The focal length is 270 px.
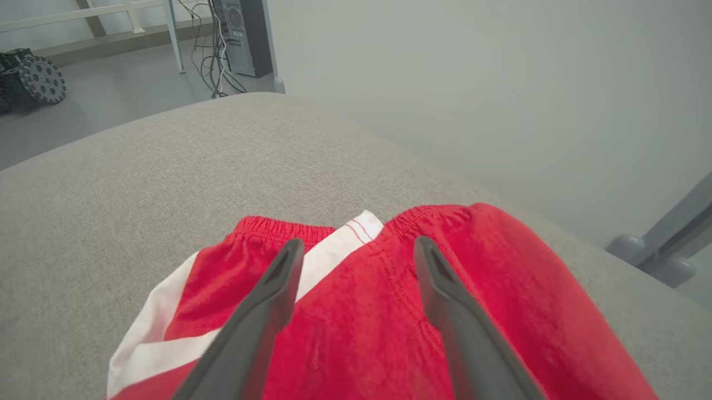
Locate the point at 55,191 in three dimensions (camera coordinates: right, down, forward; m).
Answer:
(-0.295, -0.029, 0.259)

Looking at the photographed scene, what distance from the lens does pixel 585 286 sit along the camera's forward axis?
0.200m

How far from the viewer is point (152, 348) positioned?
12.0cm

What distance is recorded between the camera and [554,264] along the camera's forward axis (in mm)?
145

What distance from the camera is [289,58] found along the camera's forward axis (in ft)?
2.552

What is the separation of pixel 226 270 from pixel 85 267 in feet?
0.420

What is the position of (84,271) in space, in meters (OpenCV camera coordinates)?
(-0.197, 0.036, 0.193)

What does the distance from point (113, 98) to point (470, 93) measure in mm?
1526

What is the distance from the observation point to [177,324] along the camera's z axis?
146 mm

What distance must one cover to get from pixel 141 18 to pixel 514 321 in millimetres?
2410

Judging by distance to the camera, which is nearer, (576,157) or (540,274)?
(540,274)

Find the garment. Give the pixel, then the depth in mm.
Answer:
[362, 300], 141 mm

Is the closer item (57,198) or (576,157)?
(57,198)

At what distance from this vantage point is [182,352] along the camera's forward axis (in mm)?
123

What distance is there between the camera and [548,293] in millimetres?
140

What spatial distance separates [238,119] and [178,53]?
1.465 metres

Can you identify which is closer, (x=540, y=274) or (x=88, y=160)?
(x=540, y=274)

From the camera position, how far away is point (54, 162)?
0.299 m
